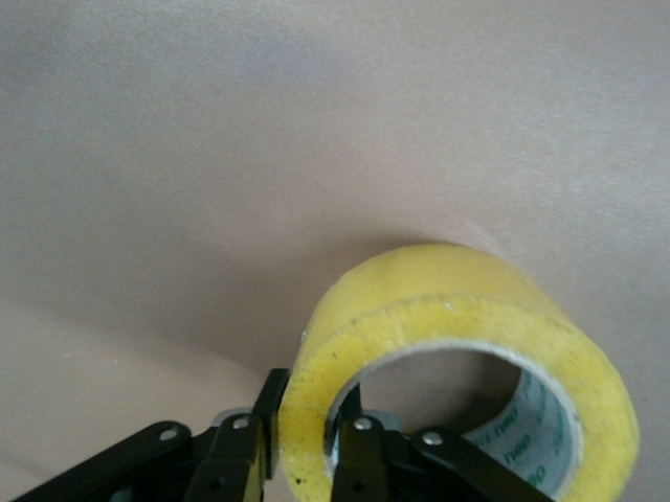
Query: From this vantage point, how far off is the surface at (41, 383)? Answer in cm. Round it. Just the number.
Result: 20
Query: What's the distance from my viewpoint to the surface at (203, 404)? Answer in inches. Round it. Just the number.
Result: 8
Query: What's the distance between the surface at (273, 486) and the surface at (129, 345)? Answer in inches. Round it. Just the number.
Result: 4
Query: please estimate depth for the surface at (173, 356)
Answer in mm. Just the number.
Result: 184
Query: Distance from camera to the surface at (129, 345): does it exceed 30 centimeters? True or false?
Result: False
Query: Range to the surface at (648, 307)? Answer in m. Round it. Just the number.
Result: 0.15
